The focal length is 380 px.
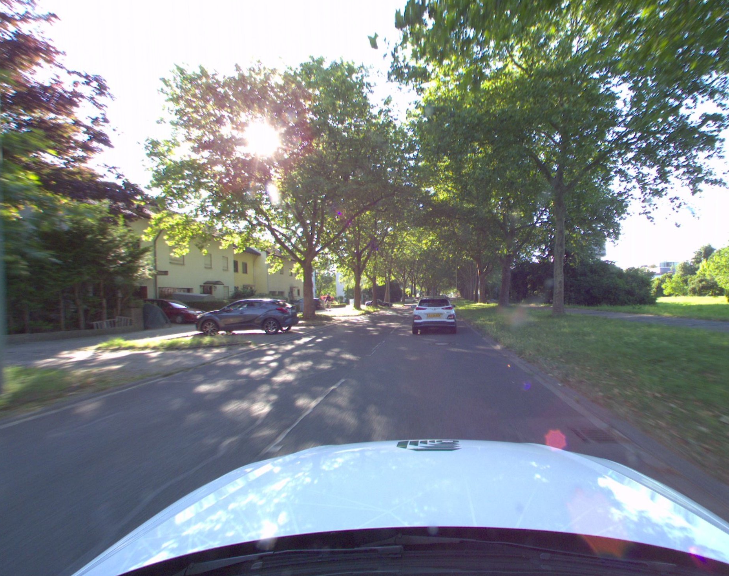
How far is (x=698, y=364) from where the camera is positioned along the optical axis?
558 centimetres

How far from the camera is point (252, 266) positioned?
46.6 metres

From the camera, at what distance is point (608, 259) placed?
125ft

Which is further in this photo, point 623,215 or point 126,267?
point 623,215

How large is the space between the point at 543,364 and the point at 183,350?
10.4 m

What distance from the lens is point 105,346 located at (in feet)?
44.2

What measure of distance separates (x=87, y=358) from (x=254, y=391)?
23.6 ft

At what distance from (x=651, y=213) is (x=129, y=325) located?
25.7 meters

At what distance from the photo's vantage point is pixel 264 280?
4661 cm

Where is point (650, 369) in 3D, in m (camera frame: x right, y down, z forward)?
(4.74, 1.34, 5.63)

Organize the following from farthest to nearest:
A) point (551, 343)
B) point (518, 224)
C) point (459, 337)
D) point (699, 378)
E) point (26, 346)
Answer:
point (518, 224) → point (26, 346) → point (459, 337) → point (551, 343) → point (699, 378)

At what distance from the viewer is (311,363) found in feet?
30.2

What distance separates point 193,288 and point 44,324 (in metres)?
17.5

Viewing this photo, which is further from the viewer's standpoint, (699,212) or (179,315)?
(179,315)

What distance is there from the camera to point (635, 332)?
9.25 metres

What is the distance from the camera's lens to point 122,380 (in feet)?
26.7

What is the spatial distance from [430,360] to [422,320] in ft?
18.4

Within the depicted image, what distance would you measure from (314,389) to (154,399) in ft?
8.01

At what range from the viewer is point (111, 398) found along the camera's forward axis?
6700mm

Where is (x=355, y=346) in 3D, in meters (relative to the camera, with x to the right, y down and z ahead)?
(-0.20, 1.83, 12.23)

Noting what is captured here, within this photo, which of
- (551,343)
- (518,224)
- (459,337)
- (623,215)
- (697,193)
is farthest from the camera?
(518,224)

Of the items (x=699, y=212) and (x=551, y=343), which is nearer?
(x=551, y=343)

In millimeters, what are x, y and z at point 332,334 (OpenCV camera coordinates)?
(-1207, 1944, 16482)
